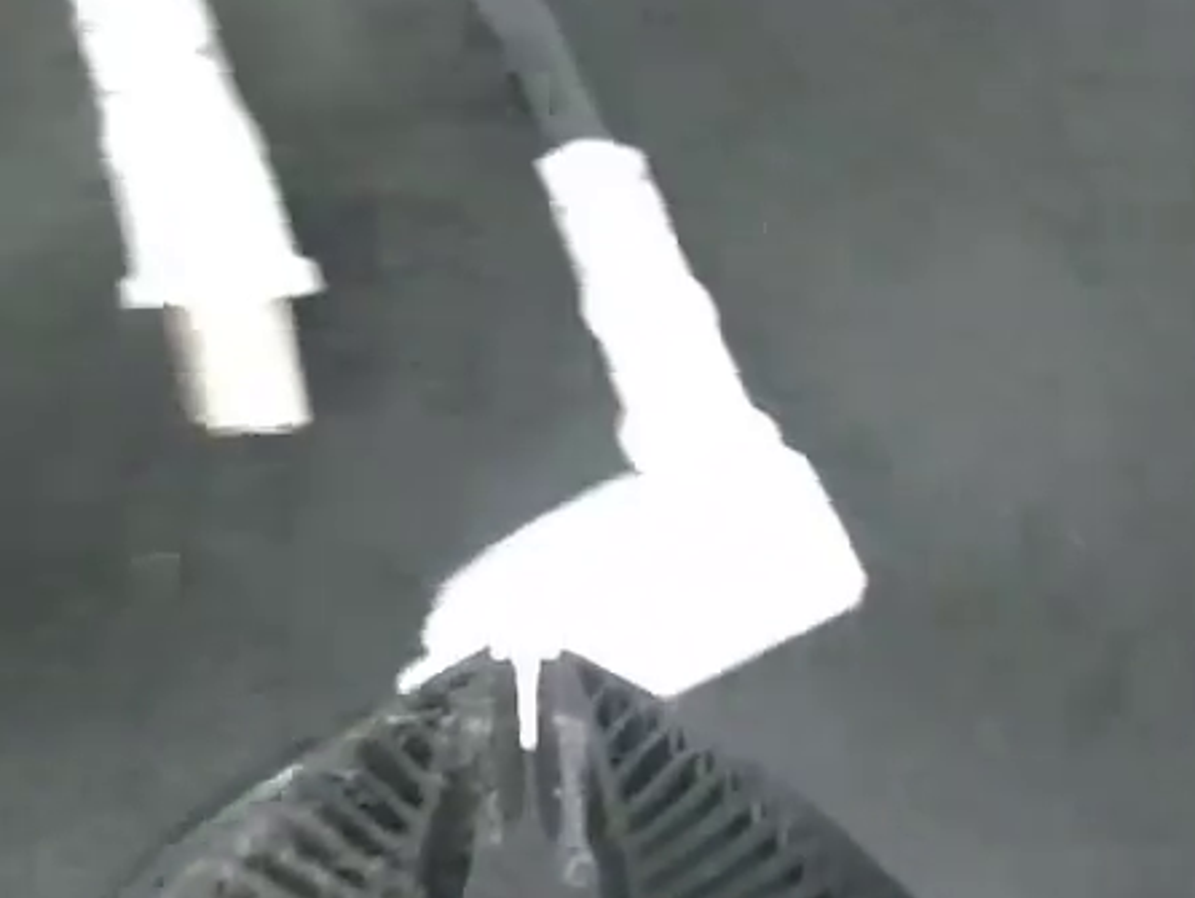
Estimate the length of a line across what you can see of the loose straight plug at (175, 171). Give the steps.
Actual size ≈ 2.0 cm
Opposite edges: (113, 196), (260, 138)
Apparent size = √((260 - 113)² + (196 - 138)²) = 158 px
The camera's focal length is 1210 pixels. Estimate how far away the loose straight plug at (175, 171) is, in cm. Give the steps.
Distance from the camera = focal length × actual size / apparent size = 1210 × 2.0 / 158 = 15.3 cm
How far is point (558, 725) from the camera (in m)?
0.123
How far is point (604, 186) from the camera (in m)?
0.154
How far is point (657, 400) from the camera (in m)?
0.158
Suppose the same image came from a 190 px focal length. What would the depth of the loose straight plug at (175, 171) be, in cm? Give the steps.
Distance from the camera = focal length × actual size / apparent size = 190 × 2.0 / 158 = 2.4 cm
